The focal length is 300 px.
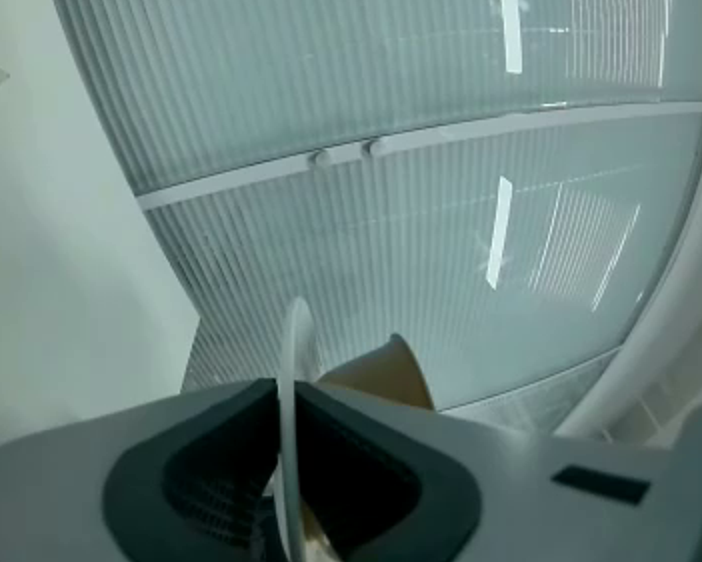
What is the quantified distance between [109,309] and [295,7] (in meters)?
0.53

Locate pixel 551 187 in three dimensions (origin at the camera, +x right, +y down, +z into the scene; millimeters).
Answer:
(486, -208, 665)

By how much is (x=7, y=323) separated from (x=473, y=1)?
77.5 cm

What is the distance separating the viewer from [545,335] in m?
1.05

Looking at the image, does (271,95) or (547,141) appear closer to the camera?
(271,95)

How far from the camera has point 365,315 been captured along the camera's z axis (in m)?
0.80

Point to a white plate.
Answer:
(295, 357)

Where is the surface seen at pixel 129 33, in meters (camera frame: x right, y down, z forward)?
(-0.340, -0.397, 0.300)

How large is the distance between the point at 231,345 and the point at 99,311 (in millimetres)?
507

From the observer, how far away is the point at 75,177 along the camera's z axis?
26.9cm

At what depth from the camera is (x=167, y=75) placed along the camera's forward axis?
1.195 ft

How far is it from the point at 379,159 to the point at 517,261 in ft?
1.62

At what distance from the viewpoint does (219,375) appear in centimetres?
87.2

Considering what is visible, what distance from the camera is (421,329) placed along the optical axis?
882 millimetres

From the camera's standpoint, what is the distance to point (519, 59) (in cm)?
46.3

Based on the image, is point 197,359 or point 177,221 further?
point 197,359

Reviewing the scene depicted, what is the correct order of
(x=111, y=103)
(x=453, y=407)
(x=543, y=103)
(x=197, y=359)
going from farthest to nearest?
1. (x=453, y=407)
2. (x=197, y=359)
3. (x=543, y=103)
4. (x=111, y=103)

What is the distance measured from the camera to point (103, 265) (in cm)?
31.9
